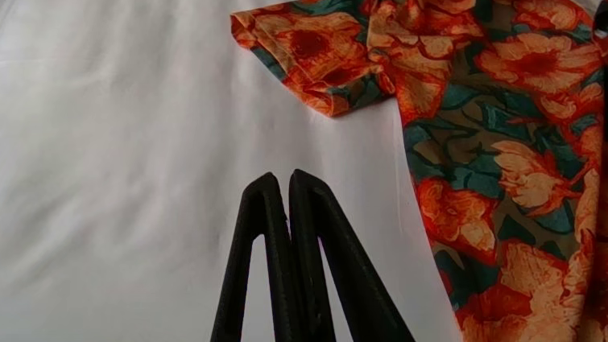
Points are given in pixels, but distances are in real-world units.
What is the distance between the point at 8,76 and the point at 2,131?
2.83 inches

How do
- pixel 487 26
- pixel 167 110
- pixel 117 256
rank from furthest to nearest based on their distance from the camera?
pixel 487 26
pixel 167 110
pixel 117 256

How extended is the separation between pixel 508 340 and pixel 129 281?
0.727 feet

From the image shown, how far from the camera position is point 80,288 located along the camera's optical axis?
281 millimetres

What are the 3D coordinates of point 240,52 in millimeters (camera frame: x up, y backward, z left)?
(111, -499, 63)

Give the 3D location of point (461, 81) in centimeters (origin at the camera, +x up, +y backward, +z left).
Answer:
(7.6, -47.9, -13.3)

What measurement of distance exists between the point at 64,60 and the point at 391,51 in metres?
0.298

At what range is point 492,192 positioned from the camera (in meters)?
0.375

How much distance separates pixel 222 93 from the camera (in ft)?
1.461

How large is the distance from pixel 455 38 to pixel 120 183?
0.345 metres

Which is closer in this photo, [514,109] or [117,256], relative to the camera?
[117,256]

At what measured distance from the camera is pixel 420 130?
1.315ft

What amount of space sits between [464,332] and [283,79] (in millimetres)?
268

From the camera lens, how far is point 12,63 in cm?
42.1

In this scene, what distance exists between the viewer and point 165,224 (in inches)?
12.88

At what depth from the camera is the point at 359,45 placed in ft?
1.676

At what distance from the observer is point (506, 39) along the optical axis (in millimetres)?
551

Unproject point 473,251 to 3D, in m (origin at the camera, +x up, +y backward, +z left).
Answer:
(-0.051, -0.334, -0.103)

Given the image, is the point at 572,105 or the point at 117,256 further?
the point at 572,105

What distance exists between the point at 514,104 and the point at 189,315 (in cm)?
31.4

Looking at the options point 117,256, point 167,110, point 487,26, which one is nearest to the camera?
point 117,256

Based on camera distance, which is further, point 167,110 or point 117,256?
point 167,110

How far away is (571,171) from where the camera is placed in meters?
0.391
